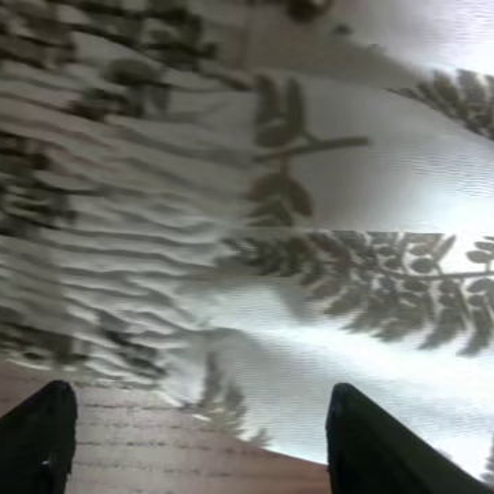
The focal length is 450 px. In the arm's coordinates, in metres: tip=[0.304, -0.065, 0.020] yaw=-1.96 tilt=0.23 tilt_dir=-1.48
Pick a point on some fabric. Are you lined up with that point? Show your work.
Fabric: pixel (236, 203)
Going straight down, the gripper lands at: (170, 340)
Gap right in the image ≈ 0.017 m
Gap up in the image ≈ 0.036 m
Image right, in the arm's axes = (cos(yaw), sin(yaw)) = (cos(-1.96), sin(-1.96)) = (-0.379, -0.925)
Image up, in the arm's axes = (-sin(yaw), cos(yaw)) = (0.925, -0.379)
Move = gap right · image right + gap up · image up = 0.017 · (-0.379, -0.925) + 0.036 · (0.925, -0.379) = (0.027, -0.029) m
Target = tip + move = (0.304, -0.065) + (0.027, -0.029) = (0.331, -0.094) m
Distance to move = √(0.027² + (-0.029)²) = 0.040 m
Lined up (within 0.02 m)? 0.040 ≥ 0.02, so no
